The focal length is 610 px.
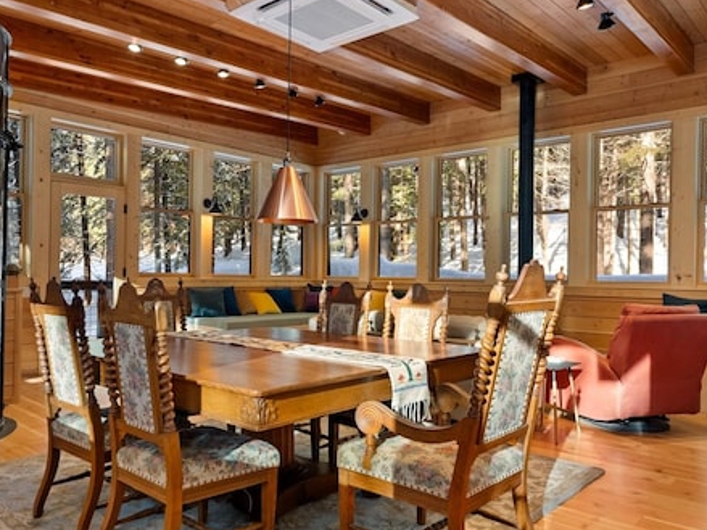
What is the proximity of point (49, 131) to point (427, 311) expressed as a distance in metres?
4.54

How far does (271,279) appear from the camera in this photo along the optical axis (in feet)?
27.2

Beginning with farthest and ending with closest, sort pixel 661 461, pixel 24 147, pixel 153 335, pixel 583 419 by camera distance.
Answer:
pixel 24 147
pixel 583 419
pixel 661 461
pixel 153 335

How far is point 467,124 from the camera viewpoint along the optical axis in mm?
7326

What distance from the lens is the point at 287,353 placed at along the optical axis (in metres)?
2.76

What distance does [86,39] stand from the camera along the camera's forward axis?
16.8 ft

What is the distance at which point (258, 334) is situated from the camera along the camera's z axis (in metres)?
3.55

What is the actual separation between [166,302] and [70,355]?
1.60 metres

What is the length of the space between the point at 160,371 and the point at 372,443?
2.55 ft

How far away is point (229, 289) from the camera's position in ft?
24.2

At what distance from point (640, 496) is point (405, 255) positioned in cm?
512

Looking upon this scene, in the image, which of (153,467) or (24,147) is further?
(24,147)

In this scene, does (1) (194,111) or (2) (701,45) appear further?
(1) (194,111)

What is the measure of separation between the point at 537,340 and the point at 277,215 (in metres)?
1.61

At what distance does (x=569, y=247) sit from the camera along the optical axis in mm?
6631

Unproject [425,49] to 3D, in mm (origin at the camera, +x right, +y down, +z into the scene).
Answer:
(652, -1981, 5694)

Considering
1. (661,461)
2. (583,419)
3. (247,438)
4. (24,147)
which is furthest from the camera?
(24,147)

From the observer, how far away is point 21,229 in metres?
5.82

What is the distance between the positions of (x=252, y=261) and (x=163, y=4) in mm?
4059

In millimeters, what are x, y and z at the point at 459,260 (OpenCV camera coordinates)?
(1267, -56, 7499)

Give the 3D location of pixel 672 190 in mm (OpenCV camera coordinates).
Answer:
(2979, -694, 6031)

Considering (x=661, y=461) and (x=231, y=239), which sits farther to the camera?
(x=231, y=239)

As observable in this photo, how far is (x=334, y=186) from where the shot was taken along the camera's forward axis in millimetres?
8816
